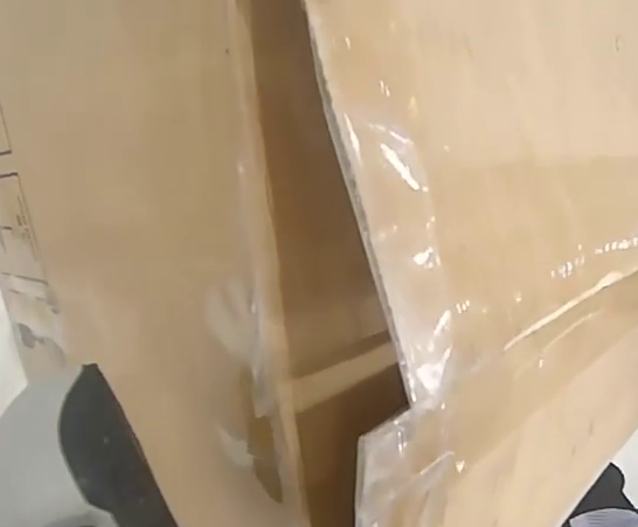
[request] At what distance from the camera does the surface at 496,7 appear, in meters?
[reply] 0.152
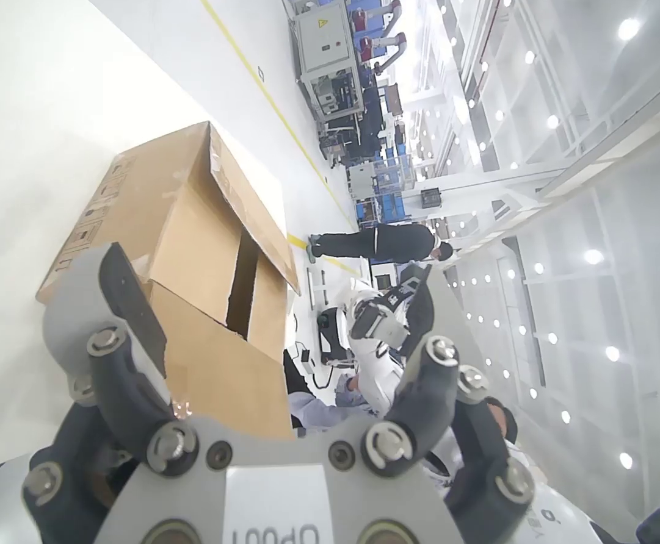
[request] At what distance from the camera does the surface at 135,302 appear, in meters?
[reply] 0.091
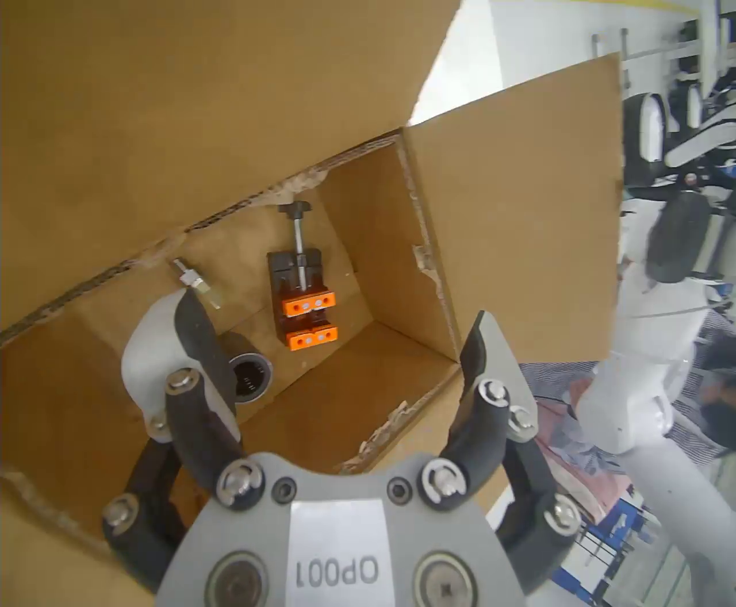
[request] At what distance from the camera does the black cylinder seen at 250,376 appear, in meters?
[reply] 0.273
